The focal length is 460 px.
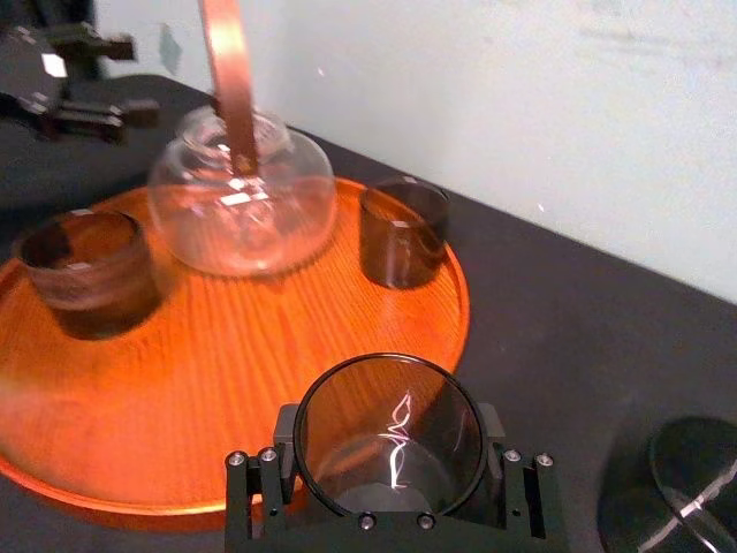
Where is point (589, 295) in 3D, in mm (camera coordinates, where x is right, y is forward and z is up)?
(166, 344, -9)

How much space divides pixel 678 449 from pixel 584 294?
159 mm

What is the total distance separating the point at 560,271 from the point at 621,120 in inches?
4.90

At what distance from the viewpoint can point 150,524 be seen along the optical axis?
0.656 ft

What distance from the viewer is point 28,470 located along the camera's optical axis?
21.9 cm

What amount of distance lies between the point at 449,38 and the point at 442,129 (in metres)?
0.082

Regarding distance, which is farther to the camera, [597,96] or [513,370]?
[597,96]

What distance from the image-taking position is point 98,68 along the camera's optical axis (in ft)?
2.934

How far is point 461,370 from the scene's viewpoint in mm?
284

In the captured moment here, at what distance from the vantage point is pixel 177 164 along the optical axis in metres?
0.317

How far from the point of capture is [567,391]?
27.3 cm

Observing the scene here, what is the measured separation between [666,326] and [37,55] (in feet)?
1.540

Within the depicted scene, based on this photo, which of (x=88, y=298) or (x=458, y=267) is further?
(x=458, y=267)

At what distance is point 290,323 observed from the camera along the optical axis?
1.008ft

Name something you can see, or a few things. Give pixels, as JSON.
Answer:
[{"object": "glass", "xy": [389, 430]}]

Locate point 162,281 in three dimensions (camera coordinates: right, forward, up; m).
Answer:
(-0.156, 0.338, 0.001)

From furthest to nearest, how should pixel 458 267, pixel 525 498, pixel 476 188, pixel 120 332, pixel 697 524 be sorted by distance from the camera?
1. pixel 476 188
2. pixel 458 267
3. pixel 120 332
4. pixel 697 524
5. pixel 525 498

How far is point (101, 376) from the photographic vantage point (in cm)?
26.9
